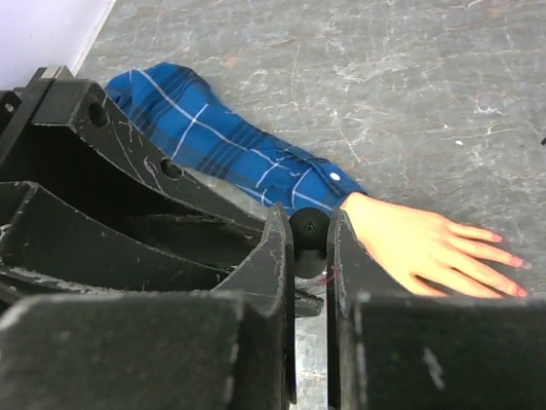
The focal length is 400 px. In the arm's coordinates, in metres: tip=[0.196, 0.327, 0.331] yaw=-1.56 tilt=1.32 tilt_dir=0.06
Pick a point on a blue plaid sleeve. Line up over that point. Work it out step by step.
Blue plaid sleeve: at (169, 102)
Going straight down, the gripper lands at: (314, 220)
Gap right in the picture: about -0.240 m
Gap up in the picture: about 0.250 m
Picture right, in the arm's axes = (cos(yaw), sin(yaw)) = (cos(-1.56), sin(-1.56)) = (0.011, -1.000)
Picture up, in the arm's axes = (-sin(yaw), cos(yaw)) = (1.000, 0.011)
Move = gap right * picture right + gap up * picture up = -0.240 * (0.011, -1.000) + 0.250 * (1.000, 0.011) = (0.247, 0.243) m
Target = tip + move = (0.196, 0.327) + (0.247, 0.243) = (0.443, 0.570) m
Length of the move = sqrt(0.247^2 + 0.243^2) = 0.346 m
Lined up before the move (within 0.02 m)? 0.346 >= 0.02, so no
